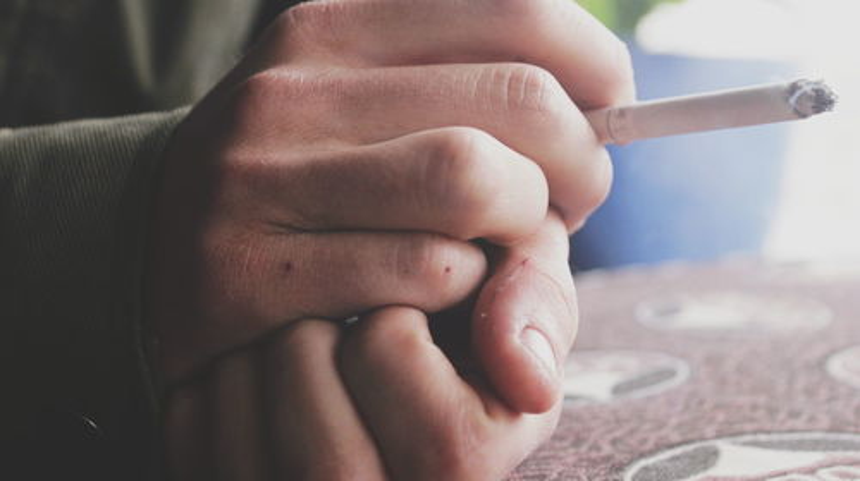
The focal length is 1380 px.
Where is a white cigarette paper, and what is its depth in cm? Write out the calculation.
Pixel: (711, 112)
Endpoints: (592, 126), (835, 95)
Size in pixels = √((835 − 592)² + (126 − 95)²) = 245 px
True size ≈ 4.9 cm
Distance = focal length × true size / size in pixels = 1380 × 4.9 / 245 = 27.6 cm
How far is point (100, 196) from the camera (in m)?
0.302
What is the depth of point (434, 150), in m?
0.267
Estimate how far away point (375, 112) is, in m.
0.283
